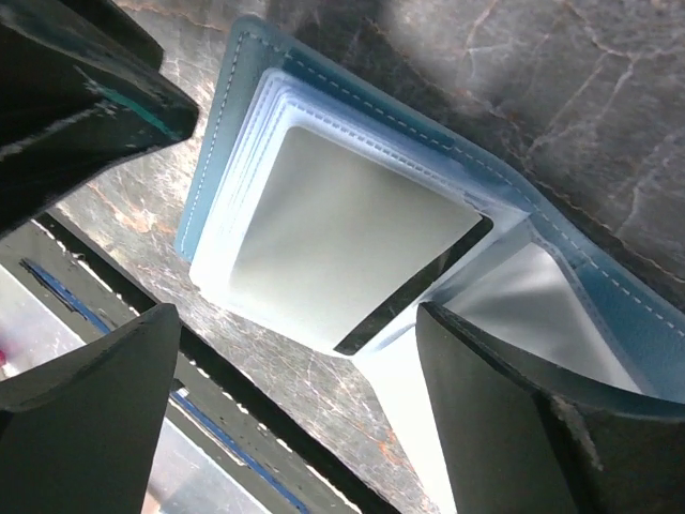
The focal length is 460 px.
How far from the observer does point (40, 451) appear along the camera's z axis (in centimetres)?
6.7

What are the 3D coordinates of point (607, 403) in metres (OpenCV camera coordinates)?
(0.041, 0.023, 0.075)

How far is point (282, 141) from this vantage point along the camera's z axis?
0.109 meters

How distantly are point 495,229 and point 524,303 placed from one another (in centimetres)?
2.4

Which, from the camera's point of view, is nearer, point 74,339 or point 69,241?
point 69,241

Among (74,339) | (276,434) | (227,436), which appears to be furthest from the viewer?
(74,339)

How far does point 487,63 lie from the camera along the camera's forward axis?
106 millimetres

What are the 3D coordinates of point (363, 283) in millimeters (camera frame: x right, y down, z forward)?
(6, 8, 137)

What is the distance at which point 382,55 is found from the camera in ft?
0.380

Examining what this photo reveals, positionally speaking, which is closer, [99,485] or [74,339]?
[99,485]

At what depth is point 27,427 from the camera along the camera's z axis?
0.210ft

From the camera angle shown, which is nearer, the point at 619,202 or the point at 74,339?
the point at 619,202

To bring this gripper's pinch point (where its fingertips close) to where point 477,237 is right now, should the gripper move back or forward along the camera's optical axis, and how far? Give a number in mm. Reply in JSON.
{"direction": "back", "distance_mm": 32}

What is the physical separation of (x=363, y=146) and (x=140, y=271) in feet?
0.633

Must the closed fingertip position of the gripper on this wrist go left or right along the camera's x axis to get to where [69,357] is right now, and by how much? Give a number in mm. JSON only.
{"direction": "left", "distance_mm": 44}

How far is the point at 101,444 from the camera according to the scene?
3.46 inches

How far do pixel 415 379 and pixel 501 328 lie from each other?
1.90 inches

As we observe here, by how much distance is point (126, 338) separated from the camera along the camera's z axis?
0.105 meters

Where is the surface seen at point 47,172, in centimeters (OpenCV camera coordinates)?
(-7.1, -2.0, 10.4)

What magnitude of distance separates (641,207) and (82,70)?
12.1 cm

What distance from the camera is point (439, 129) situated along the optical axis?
4.61 inches

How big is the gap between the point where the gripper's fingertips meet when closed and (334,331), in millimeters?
16

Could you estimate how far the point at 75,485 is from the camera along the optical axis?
78 millimetres

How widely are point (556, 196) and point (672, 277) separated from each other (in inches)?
1.24

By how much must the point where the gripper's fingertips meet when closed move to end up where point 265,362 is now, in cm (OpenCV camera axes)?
(-2.5, 3.7, 8.7)

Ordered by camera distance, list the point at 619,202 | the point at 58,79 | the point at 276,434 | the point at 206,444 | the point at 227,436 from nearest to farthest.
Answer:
the point at 58,79
the point at 619,202
the point at 276,434
the point at 227,436
the point at 206,444
